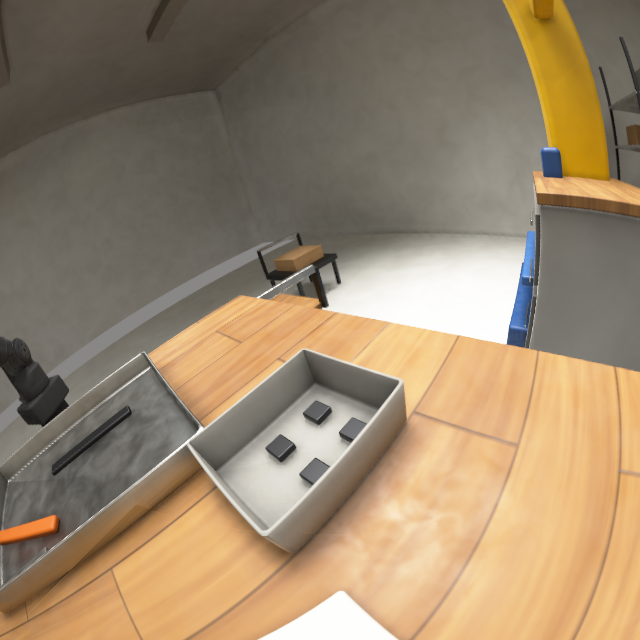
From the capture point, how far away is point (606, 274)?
0.505 metres

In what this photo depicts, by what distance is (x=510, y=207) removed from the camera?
2787 millimetres

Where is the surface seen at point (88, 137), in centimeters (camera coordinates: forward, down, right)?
(321.4, -371.9, -471.8)

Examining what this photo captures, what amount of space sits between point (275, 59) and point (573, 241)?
5847mm

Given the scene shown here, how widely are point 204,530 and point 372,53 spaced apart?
4.868 metres

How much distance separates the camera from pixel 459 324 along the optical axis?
5.764ft

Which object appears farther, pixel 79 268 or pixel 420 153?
pixel 79 268

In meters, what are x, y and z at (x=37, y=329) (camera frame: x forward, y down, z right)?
(3.273, 0.185, -5.512)

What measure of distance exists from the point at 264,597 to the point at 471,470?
0.208m

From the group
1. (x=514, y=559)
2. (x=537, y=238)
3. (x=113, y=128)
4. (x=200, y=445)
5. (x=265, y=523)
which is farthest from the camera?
(x=113, y=128)

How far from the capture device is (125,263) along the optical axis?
4.545m

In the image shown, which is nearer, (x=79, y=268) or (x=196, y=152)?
(x=79, y=268)

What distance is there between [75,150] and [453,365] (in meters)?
6.731

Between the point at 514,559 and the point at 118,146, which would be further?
the point at 118,146

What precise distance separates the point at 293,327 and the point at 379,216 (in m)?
4.313

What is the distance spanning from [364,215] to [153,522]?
4.855 m

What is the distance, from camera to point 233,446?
275mm

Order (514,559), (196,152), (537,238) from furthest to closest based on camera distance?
(196,152)
(537,238)
(514,559)

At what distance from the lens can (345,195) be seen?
14.813ft

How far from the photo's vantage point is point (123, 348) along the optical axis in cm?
320.7

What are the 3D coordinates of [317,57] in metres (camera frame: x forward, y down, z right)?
(3.093, -4.430, -0.042)

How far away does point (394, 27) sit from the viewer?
2128 millimetres

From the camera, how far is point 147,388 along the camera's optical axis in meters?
0.449
